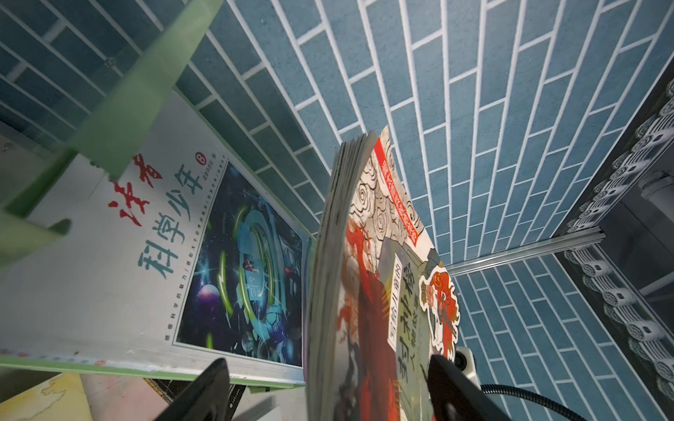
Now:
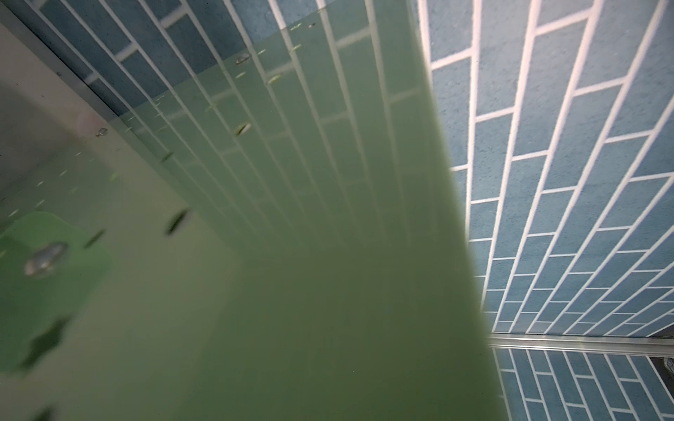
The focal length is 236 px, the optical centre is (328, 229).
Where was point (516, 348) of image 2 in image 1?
[486, 268]
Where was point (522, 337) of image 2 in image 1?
[488, 257]
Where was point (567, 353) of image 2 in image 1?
[526, 260]
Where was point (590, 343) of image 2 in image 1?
[541, 247]
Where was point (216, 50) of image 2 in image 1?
[108, 54]
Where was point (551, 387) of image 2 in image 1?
[516, 293]
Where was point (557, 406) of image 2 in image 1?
[523, 307]
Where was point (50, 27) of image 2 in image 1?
out of view
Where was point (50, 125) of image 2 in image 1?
out of view
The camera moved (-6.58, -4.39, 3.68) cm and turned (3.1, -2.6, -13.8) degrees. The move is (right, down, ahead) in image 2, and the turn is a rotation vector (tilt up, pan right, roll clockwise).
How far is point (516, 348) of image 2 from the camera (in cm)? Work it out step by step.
In image 1: (486, 268)
Lens distortion: small, but non-square pixels can throw off triangulation
Depth by eye ≈ 69.6 cm
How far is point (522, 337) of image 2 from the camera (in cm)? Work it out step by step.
In image 1: (488, 257)
Lens distortion: small, but non-square pixels can throw off triangulation
Depth by eye ≈ 68.6 cm
